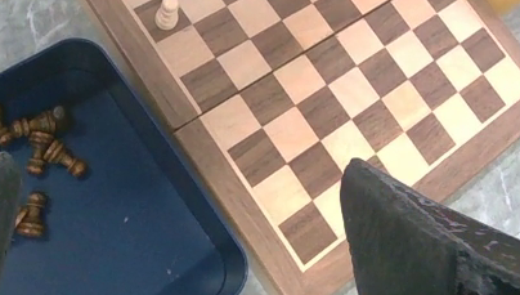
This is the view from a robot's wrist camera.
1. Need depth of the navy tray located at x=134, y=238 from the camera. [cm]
36.3 centimeters
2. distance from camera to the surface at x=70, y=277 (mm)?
345 millimeters
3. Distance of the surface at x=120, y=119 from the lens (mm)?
376 millimeters
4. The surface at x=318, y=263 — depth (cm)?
37.6 centimeters
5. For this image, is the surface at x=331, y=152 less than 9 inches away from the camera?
Nope
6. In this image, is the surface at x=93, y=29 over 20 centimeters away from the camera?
Yep
